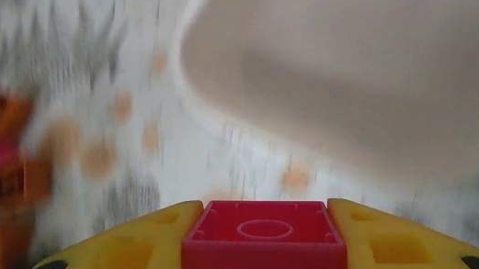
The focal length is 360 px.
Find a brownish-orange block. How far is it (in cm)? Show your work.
Location: (21, 184)
Edge pixels: (18, 162), (22, 209)
Size in pixels = sqrt((22 - 18)^2 + (209 - 162)^2) = 47 px
Actual size: about 3.2 cm
Distance = focal length * actual size / size in pixels = 360 * 3.2 / 47 = 24.5 cm
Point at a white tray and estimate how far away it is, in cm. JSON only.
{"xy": [391, 76], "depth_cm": 21.0}
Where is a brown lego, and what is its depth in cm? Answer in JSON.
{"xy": [5, 115], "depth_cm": 26.5}
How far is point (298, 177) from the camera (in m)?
0.208
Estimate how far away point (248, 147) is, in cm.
22.4
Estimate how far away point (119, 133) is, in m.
0.256
